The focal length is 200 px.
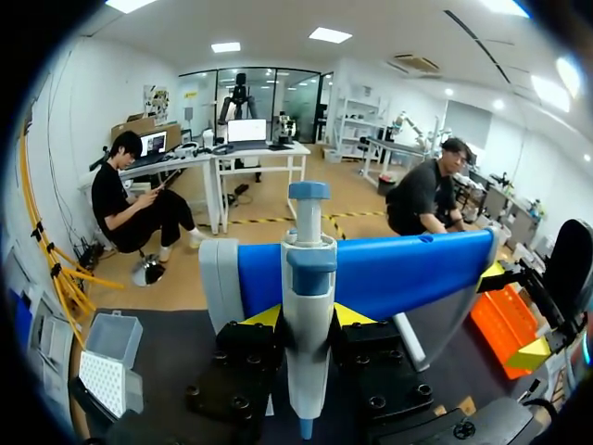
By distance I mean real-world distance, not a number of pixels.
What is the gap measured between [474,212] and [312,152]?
3.744 meters

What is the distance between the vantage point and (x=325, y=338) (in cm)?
8.6

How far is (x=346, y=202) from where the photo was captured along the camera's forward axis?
8.233 feet

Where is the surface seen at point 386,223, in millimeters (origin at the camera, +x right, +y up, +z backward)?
(959, 98, -2197)

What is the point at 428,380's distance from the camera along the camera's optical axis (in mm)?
234

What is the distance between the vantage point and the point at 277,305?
110 mm

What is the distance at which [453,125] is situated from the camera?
12.808 ft

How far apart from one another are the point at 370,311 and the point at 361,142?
139.96 inches

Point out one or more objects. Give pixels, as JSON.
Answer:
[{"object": "clear tip box", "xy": [109, 366]}]

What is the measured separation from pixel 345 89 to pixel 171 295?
15.295ft

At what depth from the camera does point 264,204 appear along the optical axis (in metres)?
2.268

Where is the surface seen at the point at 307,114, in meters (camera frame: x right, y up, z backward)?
(0.038, 3.382, -4.941)

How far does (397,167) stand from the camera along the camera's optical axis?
4.281 meters

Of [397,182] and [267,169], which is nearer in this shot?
[267,169]

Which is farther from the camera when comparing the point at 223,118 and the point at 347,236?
the point at 223,118

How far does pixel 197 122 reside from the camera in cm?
412.3

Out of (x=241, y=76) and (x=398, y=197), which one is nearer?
(x=398, y=197)

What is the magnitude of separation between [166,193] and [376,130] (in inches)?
187.17
